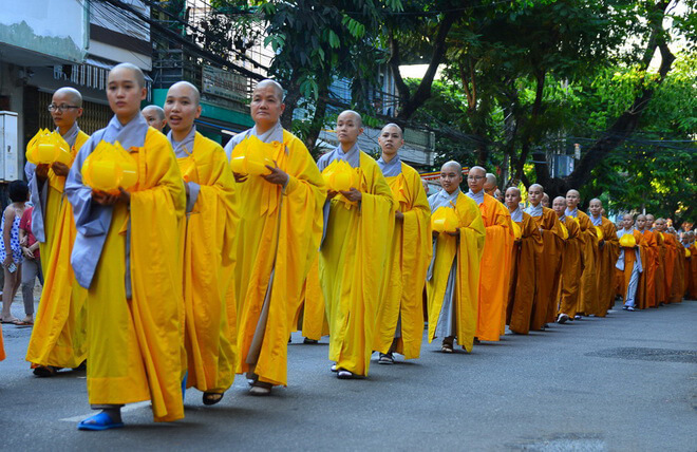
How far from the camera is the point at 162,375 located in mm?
4641

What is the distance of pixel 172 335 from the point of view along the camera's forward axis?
187 inches

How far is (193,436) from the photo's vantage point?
4.72 metres

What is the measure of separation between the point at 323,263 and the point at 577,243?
831 cm

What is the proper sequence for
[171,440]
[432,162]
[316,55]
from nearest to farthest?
[171,440], [316,55], [432,162]

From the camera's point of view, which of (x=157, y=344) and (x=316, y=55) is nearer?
(x=157, y=344)

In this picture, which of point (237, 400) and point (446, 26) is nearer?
point (237, 400)

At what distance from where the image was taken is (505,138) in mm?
24188

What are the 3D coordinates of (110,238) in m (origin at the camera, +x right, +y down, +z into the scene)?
(-1.11, 0.06, 4.68)

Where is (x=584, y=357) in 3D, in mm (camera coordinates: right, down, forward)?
(2201, 1226, 9398)

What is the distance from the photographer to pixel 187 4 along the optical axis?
1920 cm

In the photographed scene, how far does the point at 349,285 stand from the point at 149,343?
2.58m

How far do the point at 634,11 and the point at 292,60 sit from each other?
943 cm

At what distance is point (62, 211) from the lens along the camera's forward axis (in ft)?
21.7

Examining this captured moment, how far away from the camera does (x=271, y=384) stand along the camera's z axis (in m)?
6.06

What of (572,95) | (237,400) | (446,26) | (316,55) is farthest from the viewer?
(572,95)

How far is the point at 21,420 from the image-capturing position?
16.5 feet

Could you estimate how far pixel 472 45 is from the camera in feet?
65.2

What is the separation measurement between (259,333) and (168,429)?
1258 mm

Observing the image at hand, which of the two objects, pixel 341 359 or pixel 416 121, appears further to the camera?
pixel 416 121

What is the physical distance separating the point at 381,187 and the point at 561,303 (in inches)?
320

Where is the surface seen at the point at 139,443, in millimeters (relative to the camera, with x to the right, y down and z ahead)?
(-933, 970, 4508)

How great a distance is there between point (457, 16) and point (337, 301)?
41.2 feet
